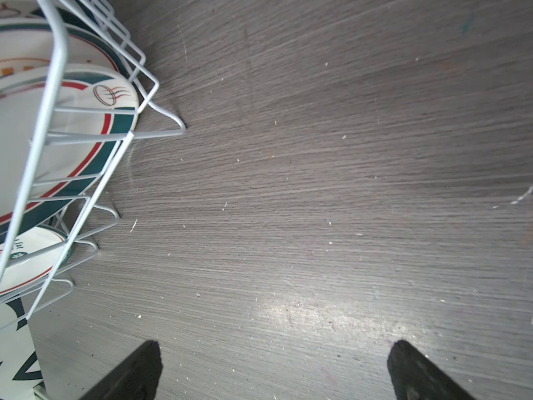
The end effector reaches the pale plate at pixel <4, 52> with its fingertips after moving 158 mm to the left, 105 mm up and 96 mm forward.
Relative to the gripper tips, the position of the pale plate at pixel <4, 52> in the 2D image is higher.
